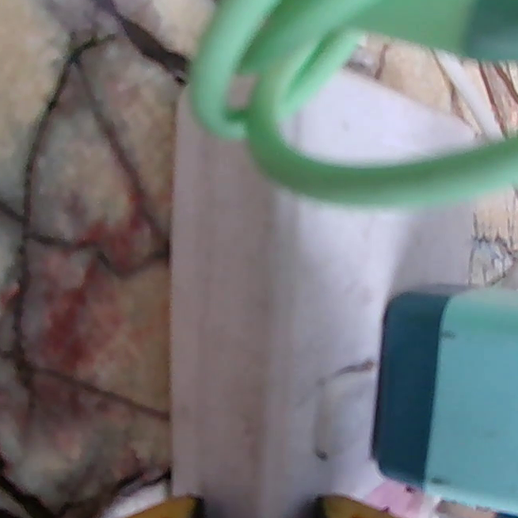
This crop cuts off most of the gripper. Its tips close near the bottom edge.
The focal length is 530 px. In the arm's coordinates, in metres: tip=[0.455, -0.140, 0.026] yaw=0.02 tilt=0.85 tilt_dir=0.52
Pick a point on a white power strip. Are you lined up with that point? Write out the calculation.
White power strip: pixel (283, 284)
Going straight down, the gripper lands at: (234, 500)
Gap right in the image: about -0.002 m
Gap up in the image: about 0.043 m
Image right, in the arm's axes = (cos(yaw), sin(yaw)) = (cos(0.02), sin(0.02)) = (1.000, 0.020)
Image up, in the arm's axes = (-sin(yaw), cos(yaw)) = (-0.020, 1.000)
Move = gap right * image right + gap up * image up = -0.002 * (1.000, 0.020) + 0.043 * (-0.020, 1.000) = (-0.003, 0.043) m
Goal = tip + move = (0.455, -0.140) + (-0.003, 0.043) = (0.452, -0.097) m
Distance to move = sqrt((-0.003)^2 + 0.043^2) = 0.043 m
Lined up (within 0.02 m)? 0.043 >= 0.02, so no
